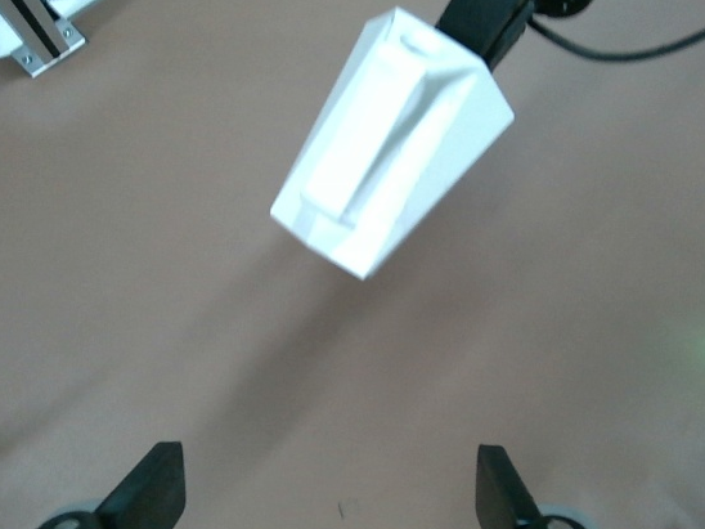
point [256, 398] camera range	23.6 in
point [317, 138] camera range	11.7 in
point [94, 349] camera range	22.9 in
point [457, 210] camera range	26.9 in
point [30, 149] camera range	24.0 in
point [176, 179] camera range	24.8 in
